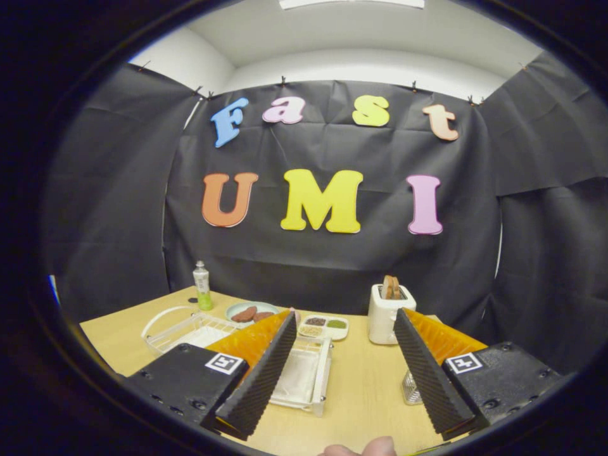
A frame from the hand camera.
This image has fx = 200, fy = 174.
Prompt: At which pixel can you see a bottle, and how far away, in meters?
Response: (202,286), 0.671 m

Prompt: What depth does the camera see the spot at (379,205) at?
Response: 0.849 m

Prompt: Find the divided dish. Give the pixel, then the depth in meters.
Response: (325,327), 0.611 m

